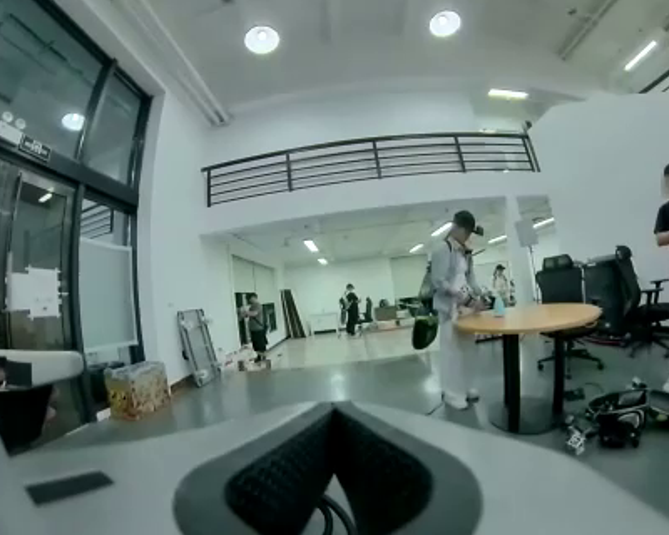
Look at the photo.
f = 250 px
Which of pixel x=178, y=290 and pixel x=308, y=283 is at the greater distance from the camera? pixel x=308, y=283
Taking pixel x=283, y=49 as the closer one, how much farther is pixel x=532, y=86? 0.75 metres
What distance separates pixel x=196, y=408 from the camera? 2.33 metres
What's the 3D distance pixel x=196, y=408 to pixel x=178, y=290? 1.76 metres
